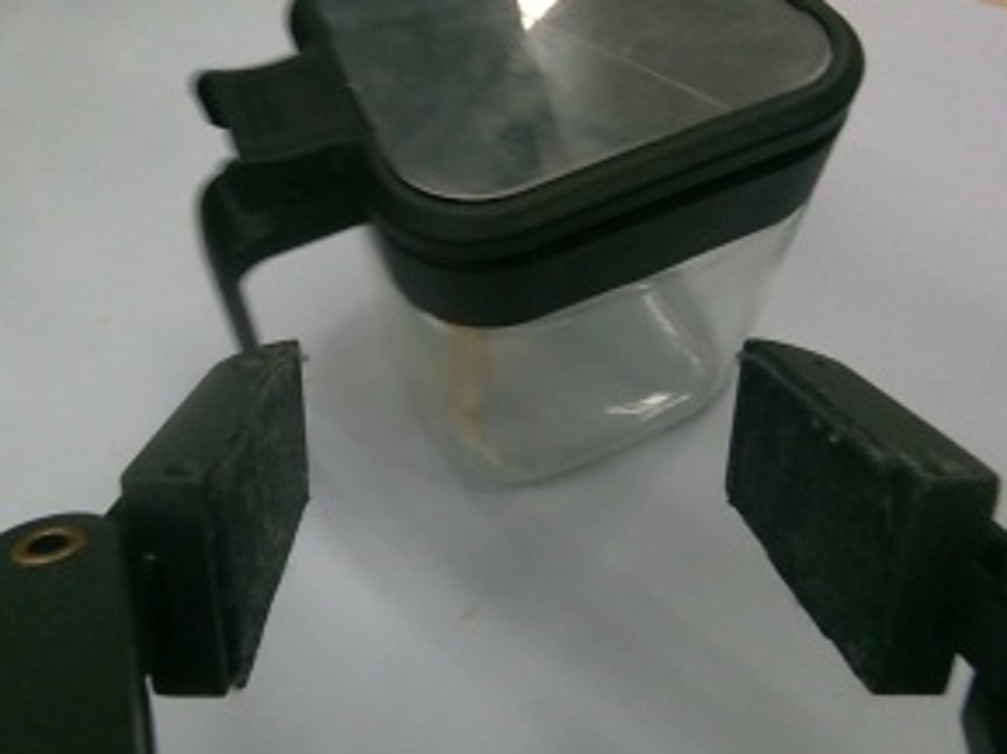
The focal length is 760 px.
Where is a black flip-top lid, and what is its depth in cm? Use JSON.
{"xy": [536, 88], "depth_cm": 10.4}
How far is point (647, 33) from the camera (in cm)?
10.8
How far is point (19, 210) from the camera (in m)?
0.231
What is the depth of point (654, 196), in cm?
9.7
